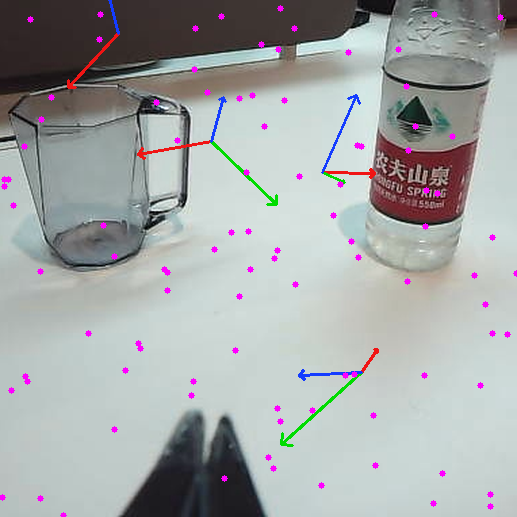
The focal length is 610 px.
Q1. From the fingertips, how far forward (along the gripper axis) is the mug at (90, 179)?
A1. 26.7cm ahead.

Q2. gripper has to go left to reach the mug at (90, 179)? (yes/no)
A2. Yes.

